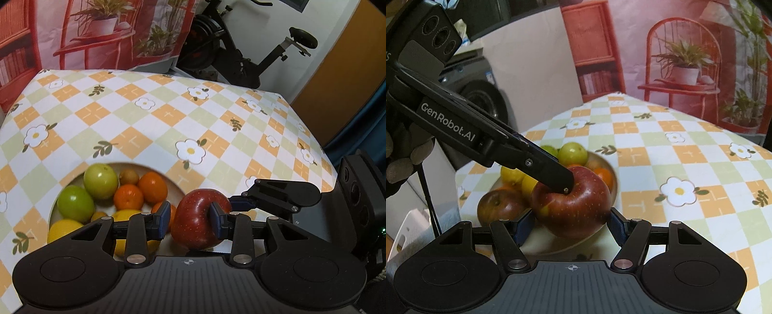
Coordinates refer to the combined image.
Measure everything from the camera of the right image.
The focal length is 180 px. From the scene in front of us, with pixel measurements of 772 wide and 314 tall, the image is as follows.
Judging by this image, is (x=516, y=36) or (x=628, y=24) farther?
(x=516, y=36)

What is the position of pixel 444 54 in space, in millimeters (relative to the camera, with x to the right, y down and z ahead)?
(-121, -109, 113)

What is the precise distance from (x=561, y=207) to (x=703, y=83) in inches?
36.65

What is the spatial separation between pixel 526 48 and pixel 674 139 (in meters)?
1.082

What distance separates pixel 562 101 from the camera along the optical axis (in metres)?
1.156

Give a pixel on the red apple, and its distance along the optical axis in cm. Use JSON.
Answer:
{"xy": [573, 204], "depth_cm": 11.7}

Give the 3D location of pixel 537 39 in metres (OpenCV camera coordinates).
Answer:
(-0.208, -0.813, 0.901)

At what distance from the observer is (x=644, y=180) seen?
252 millimetres

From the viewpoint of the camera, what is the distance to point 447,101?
65 millimetres

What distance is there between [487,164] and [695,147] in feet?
1.126

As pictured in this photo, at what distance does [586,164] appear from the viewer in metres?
0.263

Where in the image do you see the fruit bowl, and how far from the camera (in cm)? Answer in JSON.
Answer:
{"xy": [608, 169], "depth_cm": 25.1}

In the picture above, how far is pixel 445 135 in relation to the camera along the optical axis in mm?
70

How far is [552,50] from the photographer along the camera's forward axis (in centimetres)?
94.0

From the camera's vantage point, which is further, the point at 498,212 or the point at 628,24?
the point at 628,24

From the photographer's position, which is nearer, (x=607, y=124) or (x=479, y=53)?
(x=607, y=124)

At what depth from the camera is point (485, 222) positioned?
17.8 cm

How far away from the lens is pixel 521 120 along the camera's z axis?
1.314 metres

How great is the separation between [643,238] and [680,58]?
86.9cm
